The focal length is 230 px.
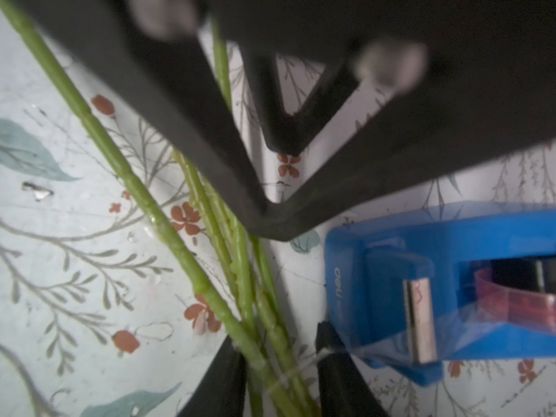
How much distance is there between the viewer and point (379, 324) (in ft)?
0.276

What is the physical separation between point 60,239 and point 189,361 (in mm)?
63

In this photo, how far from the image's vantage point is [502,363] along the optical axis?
141 millimetres

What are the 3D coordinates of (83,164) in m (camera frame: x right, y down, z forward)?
(-0.072, -0.015, 0.087)

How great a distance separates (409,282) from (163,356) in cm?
9.4

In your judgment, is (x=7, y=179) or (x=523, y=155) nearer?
(x=7, y=179)

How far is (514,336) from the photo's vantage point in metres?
0.091

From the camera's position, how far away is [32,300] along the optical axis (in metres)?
0.082

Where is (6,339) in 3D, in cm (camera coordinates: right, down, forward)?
(-9.0, 4.1, 8.0)

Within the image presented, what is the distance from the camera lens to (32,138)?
83 mm

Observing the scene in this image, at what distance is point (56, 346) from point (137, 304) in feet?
0.089

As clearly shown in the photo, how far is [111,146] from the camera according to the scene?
0.089m

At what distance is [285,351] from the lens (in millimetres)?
102

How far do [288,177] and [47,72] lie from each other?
0.097 metres

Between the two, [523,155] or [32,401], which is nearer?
[32,401]

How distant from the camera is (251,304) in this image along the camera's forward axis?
0.099 metres

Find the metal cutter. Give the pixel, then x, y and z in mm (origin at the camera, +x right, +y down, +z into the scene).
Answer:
[419, 317], at (45, 32, 73)
